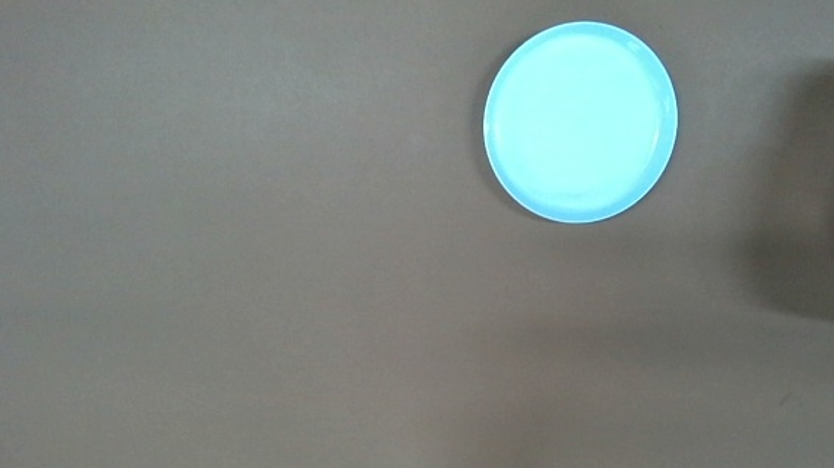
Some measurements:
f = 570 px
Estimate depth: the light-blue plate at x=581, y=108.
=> 55.4 cm
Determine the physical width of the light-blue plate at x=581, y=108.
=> 18.6 cm
